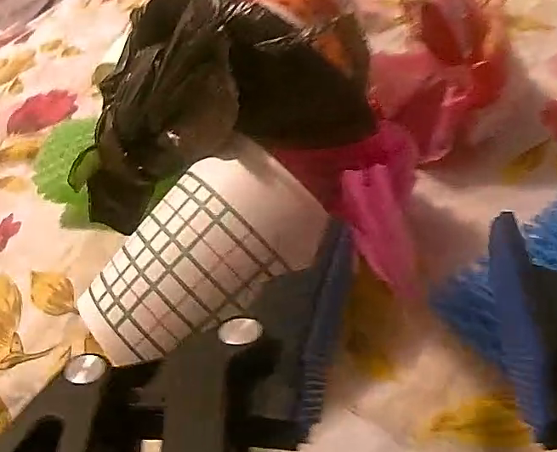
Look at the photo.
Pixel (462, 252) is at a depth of 191mm.
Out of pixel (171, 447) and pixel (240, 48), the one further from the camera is pixel (240, 48).
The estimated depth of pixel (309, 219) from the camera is 153mm.
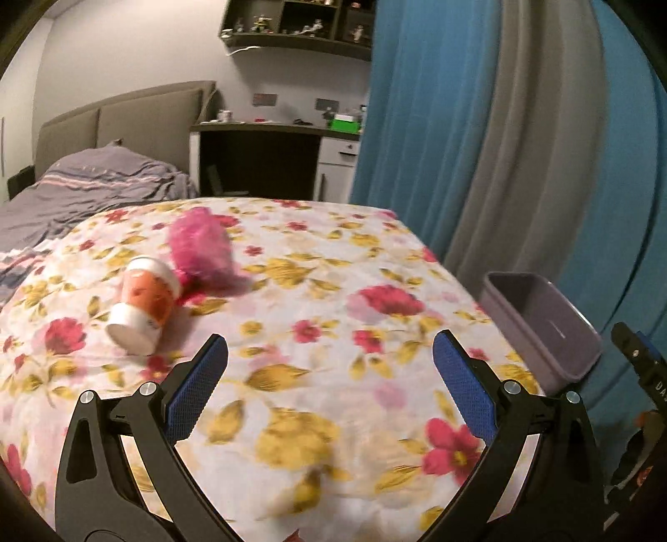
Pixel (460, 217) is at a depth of 580mm.
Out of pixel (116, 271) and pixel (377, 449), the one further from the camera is pixel (116, 271).
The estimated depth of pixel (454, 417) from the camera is 188mm.
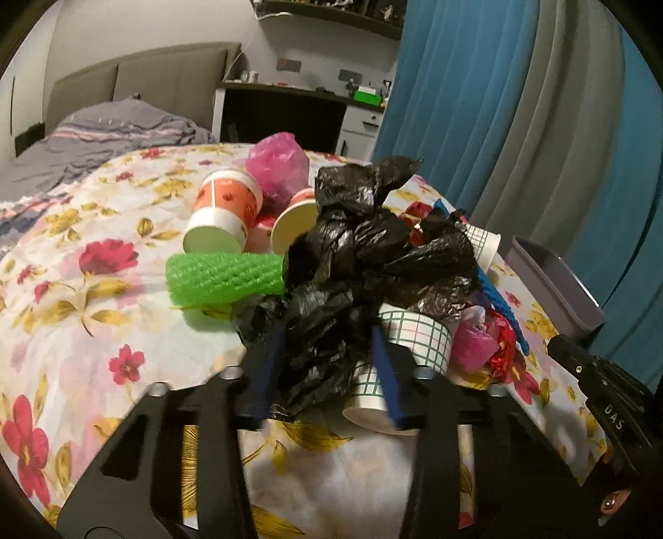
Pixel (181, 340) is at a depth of 151mm.
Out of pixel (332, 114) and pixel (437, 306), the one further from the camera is pixel (332, 114).
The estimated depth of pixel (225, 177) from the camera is 216mm.
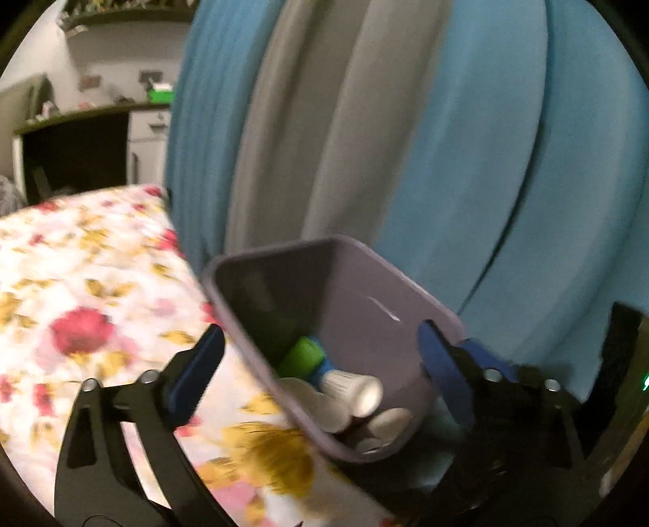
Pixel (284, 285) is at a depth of 318mm.
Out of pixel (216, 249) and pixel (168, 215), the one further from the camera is pixel (216, 249).
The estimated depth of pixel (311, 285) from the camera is 362mm.
